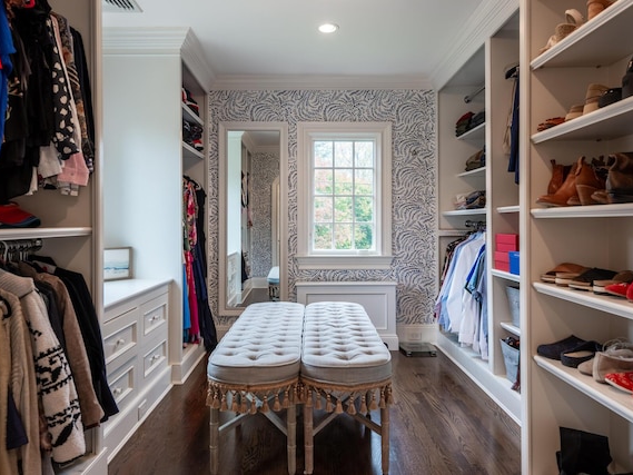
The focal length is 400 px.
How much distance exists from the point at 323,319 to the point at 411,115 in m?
2.36

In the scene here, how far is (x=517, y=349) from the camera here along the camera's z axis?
2520mm

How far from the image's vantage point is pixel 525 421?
1.75 meters

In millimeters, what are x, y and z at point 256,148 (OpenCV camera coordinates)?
(-600, -885, 3934)

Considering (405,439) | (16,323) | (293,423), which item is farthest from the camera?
(405,439)

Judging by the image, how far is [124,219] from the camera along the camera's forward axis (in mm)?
2861

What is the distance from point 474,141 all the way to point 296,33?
191cm

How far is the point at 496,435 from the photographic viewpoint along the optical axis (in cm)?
223

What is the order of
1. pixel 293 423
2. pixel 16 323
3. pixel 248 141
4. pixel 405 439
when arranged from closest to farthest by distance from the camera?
pixel 16 323 < pixel 293 423 < pixel 405 439 < pixel 248 141

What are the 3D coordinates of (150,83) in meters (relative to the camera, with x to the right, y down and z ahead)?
(-1.20, -1.11, 2.84)

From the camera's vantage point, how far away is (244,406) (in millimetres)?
1780

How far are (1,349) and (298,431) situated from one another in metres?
1.56

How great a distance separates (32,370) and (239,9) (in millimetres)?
2396

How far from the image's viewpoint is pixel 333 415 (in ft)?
6.33

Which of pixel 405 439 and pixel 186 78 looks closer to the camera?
pixel 405 439

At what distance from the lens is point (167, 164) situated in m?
2.87

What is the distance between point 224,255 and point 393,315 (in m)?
1.72

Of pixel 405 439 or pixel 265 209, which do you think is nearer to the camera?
pixel 405 439

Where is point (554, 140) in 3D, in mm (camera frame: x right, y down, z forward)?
(1017, -414, 1726)

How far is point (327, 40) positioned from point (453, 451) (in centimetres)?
285

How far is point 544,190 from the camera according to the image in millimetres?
1730

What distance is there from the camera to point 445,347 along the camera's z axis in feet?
12.0

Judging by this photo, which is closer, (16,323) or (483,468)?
(16,323)
